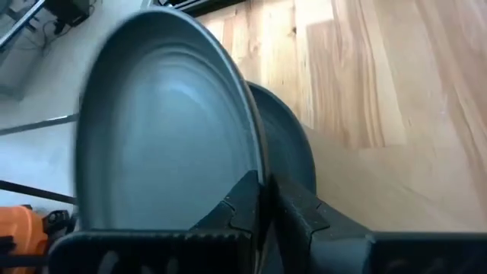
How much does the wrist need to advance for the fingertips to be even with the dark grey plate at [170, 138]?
The dark grey plate at [170, 138] is 3 cm ahead.

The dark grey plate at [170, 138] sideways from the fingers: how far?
5 cm to the left to line up with the dark grey plate at [170, 138].

